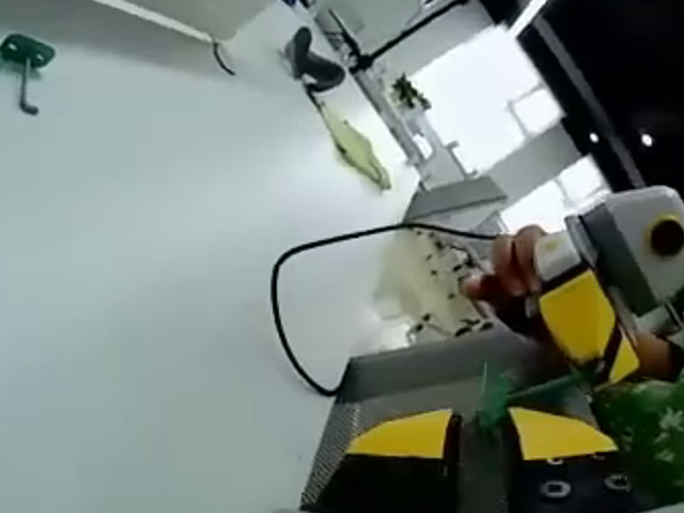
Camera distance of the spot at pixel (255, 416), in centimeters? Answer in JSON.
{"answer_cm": 25.8}
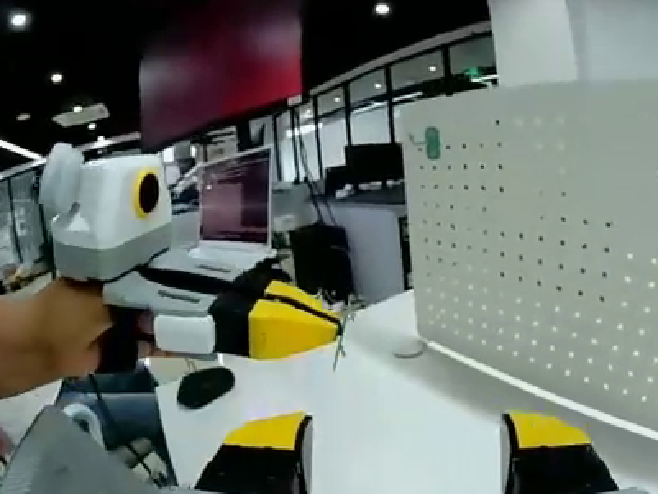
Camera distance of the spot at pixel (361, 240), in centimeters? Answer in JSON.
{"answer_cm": 258.4}
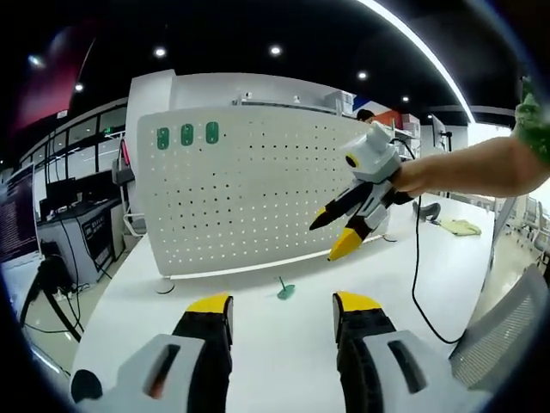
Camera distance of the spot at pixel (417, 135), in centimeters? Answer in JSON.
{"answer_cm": 345.6}
